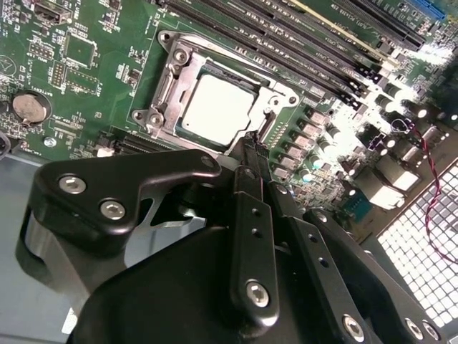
For my lab report, what is the width of the cpu at (216, 109) in cm? Round it. Just the number.

4

Where along the depth axis is the cpu at (216, 109), counting from the camera in cm? Round it. Just the number.

19

